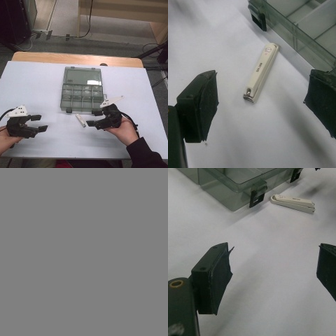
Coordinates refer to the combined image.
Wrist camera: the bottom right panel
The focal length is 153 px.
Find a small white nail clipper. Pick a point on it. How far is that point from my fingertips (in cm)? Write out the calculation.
Where the fingertips would meet: pixel (271, 254), depth ≈ 11.2 cm
Small white nail clipper: pixel (292, 204), depth ≈ 23.1 cm
Forward = object depth − fingertip depth = 23.1 − 11.2 = 11.9 cm
Right of the fingertips ≈ 4.2 cm
Down from the fingertips ≈ -7.5 cm
Straight-line distance = √(forward² + right² + down²) = √(11.9² + 4.2² + (-7.5)²) = 14.7 cm
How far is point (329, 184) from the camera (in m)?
0.32
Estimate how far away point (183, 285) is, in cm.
6.8
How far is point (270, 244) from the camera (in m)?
0.19
